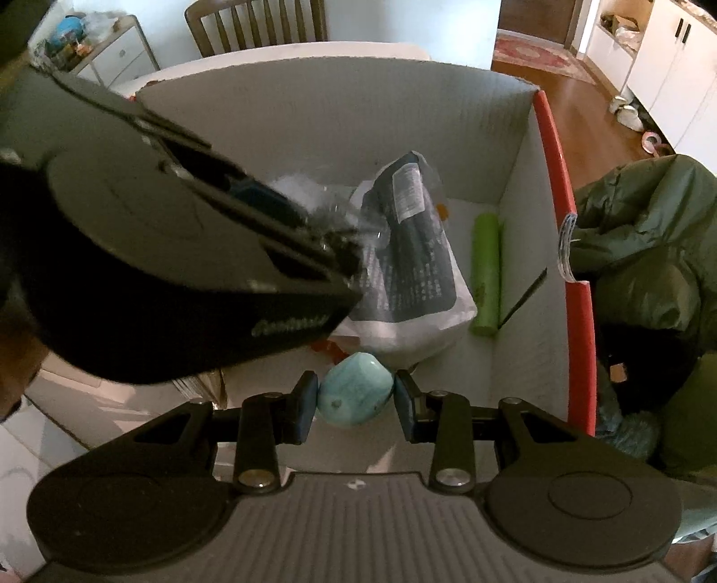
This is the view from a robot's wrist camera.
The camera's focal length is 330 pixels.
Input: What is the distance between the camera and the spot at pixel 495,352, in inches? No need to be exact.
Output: It's roughly 7 in from the lens.
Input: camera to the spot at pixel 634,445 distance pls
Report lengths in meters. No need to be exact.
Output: Estimated at 0.27 m.
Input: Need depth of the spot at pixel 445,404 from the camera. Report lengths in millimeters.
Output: It's roughly 91 mm from the lens.
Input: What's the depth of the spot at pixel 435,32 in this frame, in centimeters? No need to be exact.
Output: Close to 75 cm.
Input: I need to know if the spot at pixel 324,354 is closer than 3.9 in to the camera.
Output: No.
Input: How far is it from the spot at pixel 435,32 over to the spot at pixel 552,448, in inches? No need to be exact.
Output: Straight line: 45 in.
